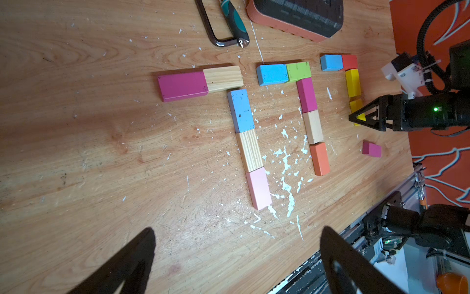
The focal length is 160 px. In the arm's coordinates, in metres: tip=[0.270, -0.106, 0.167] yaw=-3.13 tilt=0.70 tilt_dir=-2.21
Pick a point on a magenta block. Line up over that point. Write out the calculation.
Magenta block: pixel (180, 86)
Where the gripper would land: (188, 189)
Gap right in the picture ≈ -0.017 m
Gap up in the picture ≈ 0.127 m
Picture right, in the arm's axes = (cos(yaw), sin(yaw)) = (cos(-3.13), sin(-3.13)) = (-1.000, -0.012)
Picture up, in the arm's axes = (-sin(yaw), cos(yaw)) = (0.012, -1.000)
Move = gap right · picture right + gap up · picture up = -0.017 · (-1.000, -0.012) + 0.127 · (0.012, -1.000) = (0.019, -0.127) m
Target = tip + move = (0.270, -0.106) + (0.019, -0.127) = (0.289, -0.233) m
Length of the move = √(0.019² + (-0.127)²) = 0.128 m
Lined up already (within 0.02 m)? 0.128 ≥ 0.02, so no
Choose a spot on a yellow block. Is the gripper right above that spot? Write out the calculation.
Yellow block: pixel (353, 83)
Where the gripper would land: (188, 189)
Gap right in the picture ≈ 0.376 m
Gap up in the picture ≈ 0.202 m
Picture right, in the arm's axes = (cos(yaw), sin(yaw)) = (cos(-3.13), sin(-3.13)) = (-1.000, -0.012)
Picture up, in the arm's axes = (-sin(yaw), cos(yaw)) = (0.012, -1.000)
Move = gap right · picture right + gap up · picture up = 0.376 · (-1.000, -0.012) + 0.202 · (0.012, -1.000) = (-0.374, -0.207) m
Target = tip + move = (0.270, -0.106) + (-0.374, -0.207) = (-0.104, -0.313) m
Length of the move = √((-0.374)² + (-0.207)²) = 0.427 m
Lined up (within 0.02 m)? 0.427 ≥ 0.02, so no
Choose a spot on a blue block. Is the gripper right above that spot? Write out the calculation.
Blue block: pixel (239, 102)
Where the gripper would land: (188, 189)
Gap right in the picture ≈ 0.069 m
Gap up in the picture ≈ 0.118 m
Picture right, in the arm's axes = (cos(yaw), sin(yaw)) = (cos(-3.13), sin(-3.13)) = (-1.000, -0.012)
Picture up, in the arm's axes = (-sin(yaw), cos(yaw)) = (0.012, -1.000)
Move = gap right · picture right + gap up · picture up = 0.069 · (-1.000, -0.012) + 0.118 · (0.012, -1.000) = (-0.068, -0.119) m
Target = tip + move = (0.270, -0.106) + (-0.068, -0.119) = (0.202, -0.225) m
Length of the move = √((-0.068)² + (-0.119)²) = 0.137 m
Lined up (within 0.02 m)? 0.137 ≥ 0.02, so no
